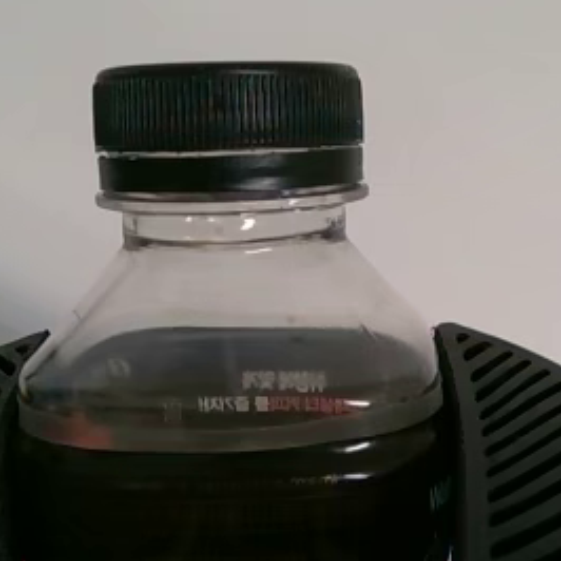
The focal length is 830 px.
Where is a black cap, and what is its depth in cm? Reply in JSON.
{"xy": [254, 129], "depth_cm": 10.0}
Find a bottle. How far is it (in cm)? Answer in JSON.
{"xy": [230, 467], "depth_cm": 9.2}
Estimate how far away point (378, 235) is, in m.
0.64
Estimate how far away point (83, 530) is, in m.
0.10
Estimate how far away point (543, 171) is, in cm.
61.8
